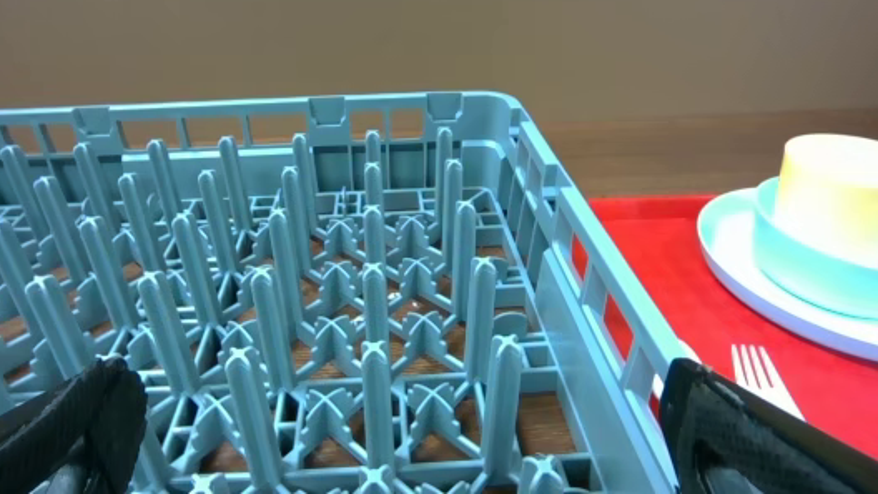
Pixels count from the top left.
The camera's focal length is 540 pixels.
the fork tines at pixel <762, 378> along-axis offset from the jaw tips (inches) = 6.1
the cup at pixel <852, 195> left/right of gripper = right
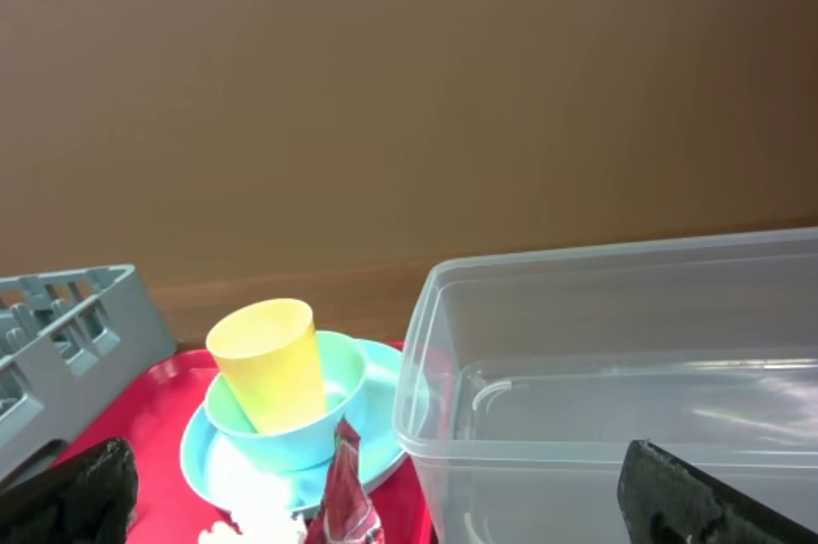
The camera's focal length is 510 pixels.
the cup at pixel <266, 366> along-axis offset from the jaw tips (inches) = 7.8
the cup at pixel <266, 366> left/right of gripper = left
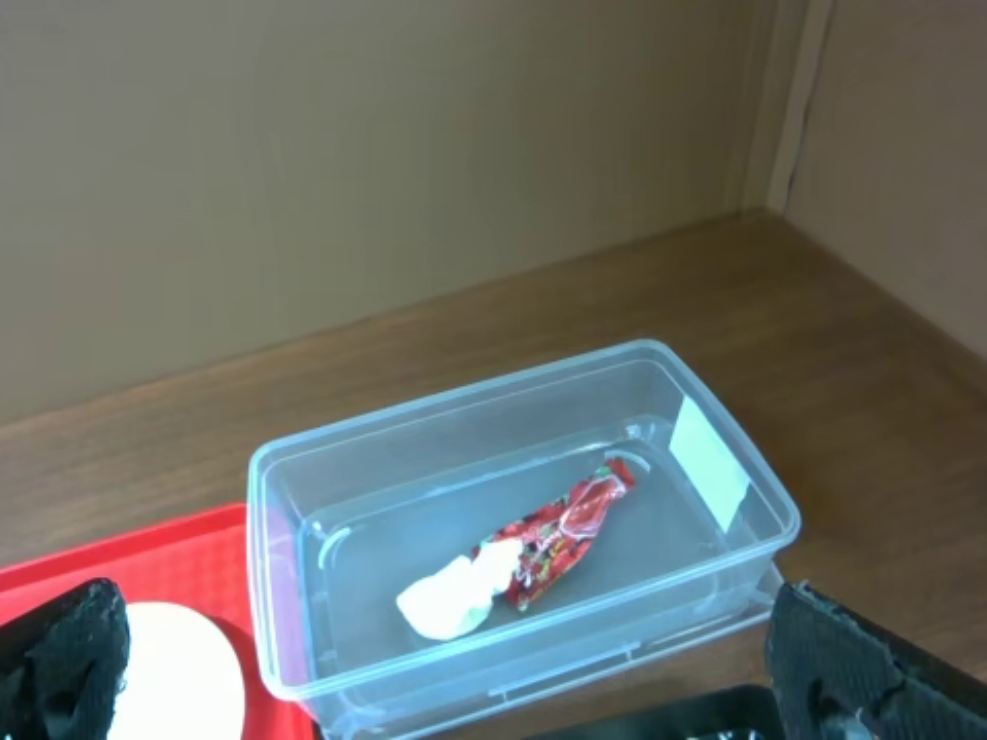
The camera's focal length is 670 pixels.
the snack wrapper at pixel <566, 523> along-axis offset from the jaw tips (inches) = 12.7
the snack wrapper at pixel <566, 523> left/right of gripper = right
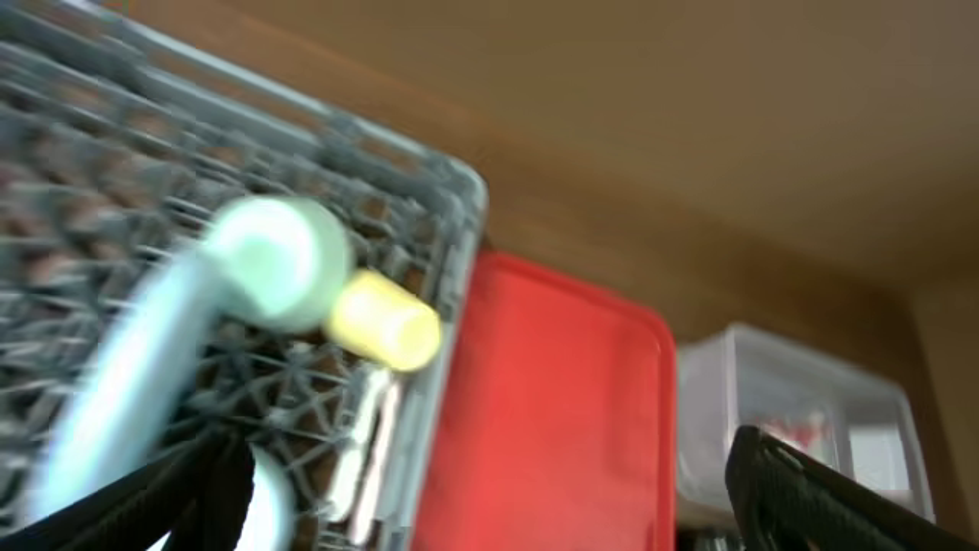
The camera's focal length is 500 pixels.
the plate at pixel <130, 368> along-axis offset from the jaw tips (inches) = 4.7
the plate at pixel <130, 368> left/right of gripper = left
